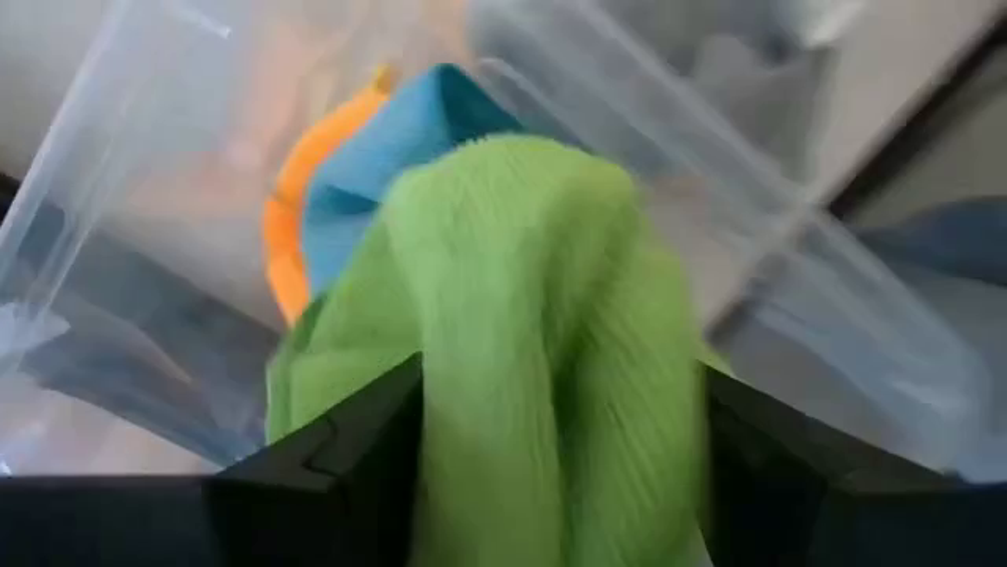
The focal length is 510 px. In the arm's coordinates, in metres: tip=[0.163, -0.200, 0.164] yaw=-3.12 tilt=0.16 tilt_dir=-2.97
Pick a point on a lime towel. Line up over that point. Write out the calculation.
Lime towel: at (537, 284)
Going straight down, the gripper lands at: (554, 376)
Offset right in the picture ≈ -0.008 m
Offset up in the picture ≈ 0.027 m
Picture right, in the arm's axes = (cos(yaw), sin(yaw)) = (cos(-3.12), sin(-3.12)) = (-1.000, -0.022)
Picture up, in the arm's axes = (-sin(yaw), cos(yaw)) = (0.022, -1.000)
Move = offset right × picture right + offset up × picture up = -0.008 × (-1.000, -0.022) + 0.027 × (0.022, -1.000) = (0.009, -0.027) m
Goal = tip + move = (0.163, -0.200) + (0.009, -0.027) = (0.172, -0.227) m
Length of the move = √(0.009² + (-0.027)²) = 0.028 m
Lined up already (within 0.02 m)? 0.028 ≥ 0.02, so no
